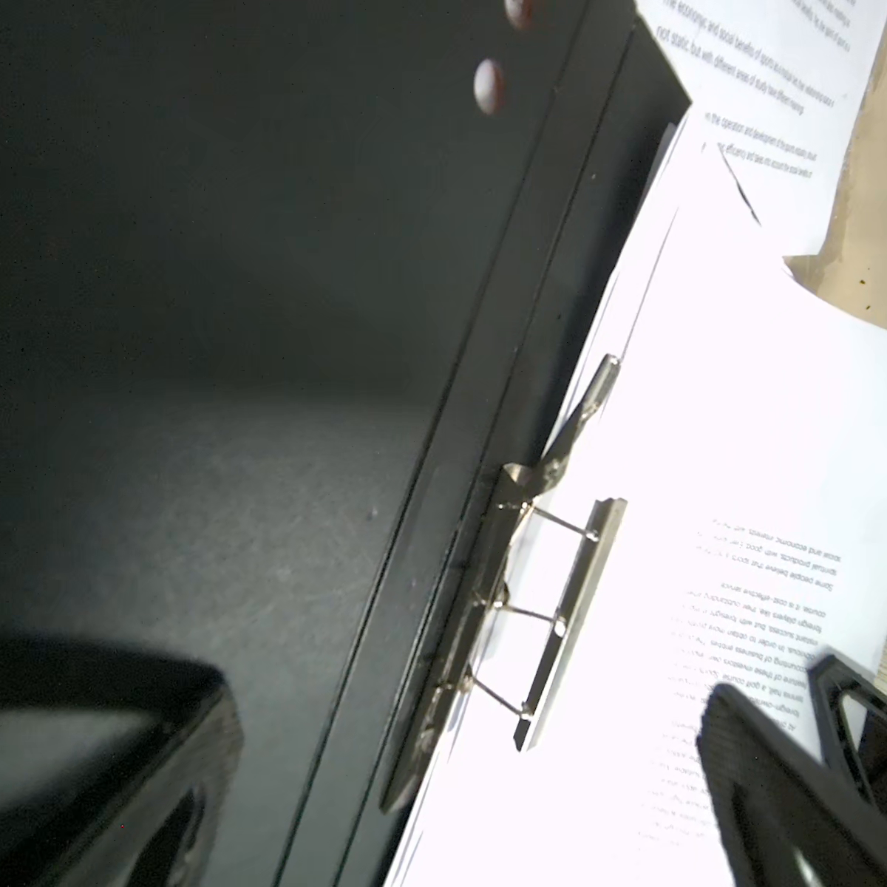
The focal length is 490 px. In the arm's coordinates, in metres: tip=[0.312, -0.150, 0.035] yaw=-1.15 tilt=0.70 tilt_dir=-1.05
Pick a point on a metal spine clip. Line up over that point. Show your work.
Metal spine clip: pixel (484, 599)
Going straight down, the gripper lands at: (397, 634)
Offset right in the image ≈ 0.023 m
Offset up in the image ≈ -0.002 m
Image right, in the arm's axes = (cos(yaw), sin(yaw)) = (cos(-1.15), sin(-1.15)) = (0.408, -0.913)
Image up, in the arm's axes = (-sin(yaw), cos(yaw)) = (0.913, 0.408)
Move = offset right × image right + offset up × image up = 0.023 × (0.408, -0.913) + (-0.002) × (0.913, 0.408) = (0.008, -0.022) m
New position = tip + move = (0.312, -0.150) + (0.008, -0.022) = (0.320, -0.172) m
Distance to move = √(0.008² + (-0.022)²) = 0.023 m
Lined up before the move (within 0.02 m)? 0.023 ≥ 0.02, so no
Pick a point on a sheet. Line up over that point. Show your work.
Sheet: pixel (770, 63)
Going straight down, the gripper lands at: (397, 634)
Offset right in the image ≈ 0.139 m
Offset up in the image ≈ 0.121 m
Image right, in the arm's axes = (cos(yaw), sin(yaw)) = (cos(-1.15), sin(-1.15)) = (0.408, -0.913)
Image up, in the arm's axes = (-sin(yaw), cos(yaw)) = (0.913, 0.408)
Move = offset right × image right + offset up × image up = 0.139 × (0.408, -0.913) + 0.121 × (0.913, 0.408) = (0.167, -0.078) m
New position = tip + move = (0.312, -0.150) + (0.167, -0.078) = (0.479, -0.228) m
Distance to move = √(0.167² + (-0.078)²) = 0.184 m
Lined up before the move (within 0.02 m)? 0.184 ≥ 0.02, so no
